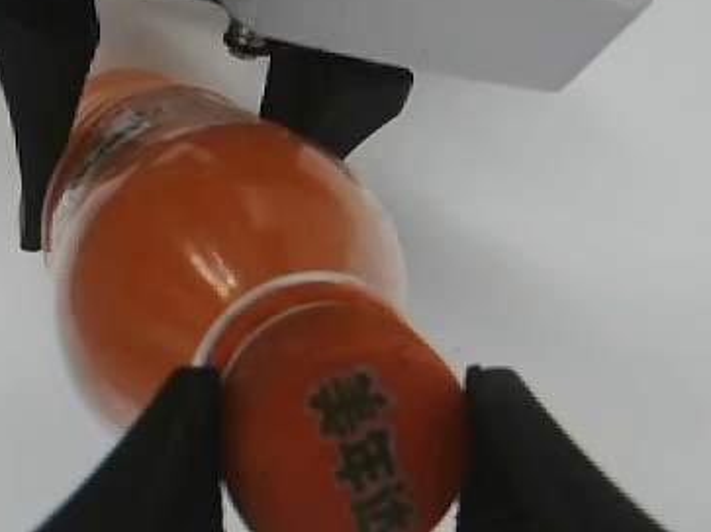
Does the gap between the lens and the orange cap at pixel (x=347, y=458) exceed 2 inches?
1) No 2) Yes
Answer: 2
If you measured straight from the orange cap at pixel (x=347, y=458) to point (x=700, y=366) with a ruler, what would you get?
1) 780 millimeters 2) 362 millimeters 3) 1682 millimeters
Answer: 2
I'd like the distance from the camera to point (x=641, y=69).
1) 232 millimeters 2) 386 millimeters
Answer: 2
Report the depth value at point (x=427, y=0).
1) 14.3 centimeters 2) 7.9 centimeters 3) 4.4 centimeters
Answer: 1
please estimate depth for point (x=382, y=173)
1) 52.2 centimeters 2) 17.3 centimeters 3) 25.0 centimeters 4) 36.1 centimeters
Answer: 4
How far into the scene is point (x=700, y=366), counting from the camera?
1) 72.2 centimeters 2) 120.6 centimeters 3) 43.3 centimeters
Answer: 3
